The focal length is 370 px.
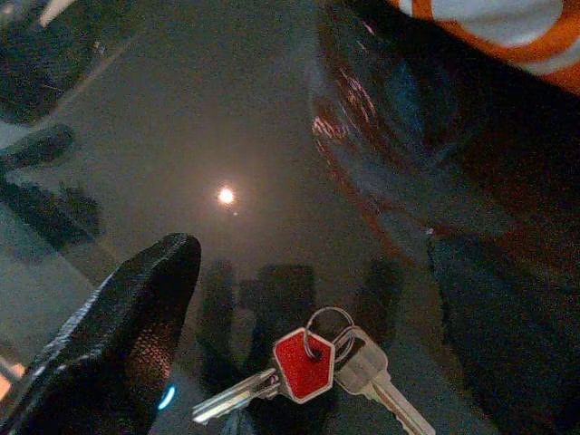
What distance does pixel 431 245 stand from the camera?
0.312 feet

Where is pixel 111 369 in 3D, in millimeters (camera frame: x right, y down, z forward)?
(-29, 25, 60)

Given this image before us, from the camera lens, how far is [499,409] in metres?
0.071

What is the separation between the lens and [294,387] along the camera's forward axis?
0.463 feet

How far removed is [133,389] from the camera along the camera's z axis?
6.6cm

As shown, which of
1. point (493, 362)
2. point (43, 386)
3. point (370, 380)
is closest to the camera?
point (43, 386)

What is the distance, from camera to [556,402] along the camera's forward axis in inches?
2.52

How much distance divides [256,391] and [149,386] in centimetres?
8.5

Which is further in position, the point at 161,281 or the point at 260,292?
the point at 260,292

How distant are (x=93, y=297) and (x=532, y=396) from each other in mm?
85

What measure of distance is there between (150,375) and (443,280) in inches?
2.63

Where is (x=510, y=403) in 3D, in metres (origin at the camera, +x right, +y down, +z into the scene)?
(0.045, 0.038, 0.074)

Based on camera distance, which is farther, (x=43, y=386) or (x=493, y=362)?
(x=493, y=362)

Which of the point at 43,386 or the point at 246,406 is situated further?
the point at 246,406

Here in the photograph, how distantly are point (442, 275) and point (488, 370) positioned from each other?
0.86 inches

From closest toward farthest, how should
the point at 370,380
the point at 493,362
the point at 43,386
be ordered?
the point at 43,386 → the point at 493,362 → the point at 370,380

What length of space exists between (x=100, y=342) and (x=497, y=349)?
7.4cm

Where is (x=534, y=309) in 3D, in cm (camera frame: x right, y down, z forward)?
(4.9, 1.9, 7.4)

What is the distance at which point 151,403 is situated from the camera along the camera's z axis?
0.074 m

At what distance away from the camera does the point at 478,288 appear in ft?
0.252

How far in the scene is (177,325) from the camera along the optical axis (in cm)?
8.6

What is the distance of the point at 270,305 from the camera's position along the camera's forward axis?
159 mm
